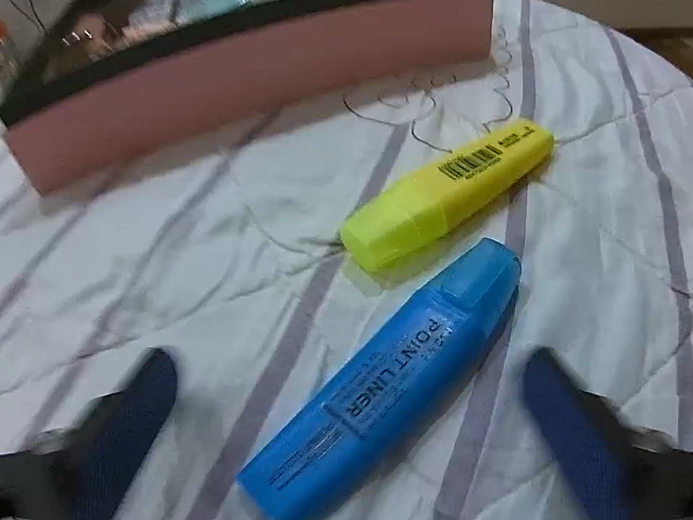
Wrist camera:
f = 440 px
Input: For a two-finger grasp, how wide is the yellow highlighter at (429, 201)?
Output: Roughly 24 mm.
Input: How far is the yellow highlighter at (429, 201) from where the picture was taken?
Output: Roughly 143 mm.
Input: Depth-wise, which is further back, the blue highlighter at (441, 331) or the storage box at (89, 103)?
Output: The storage box.
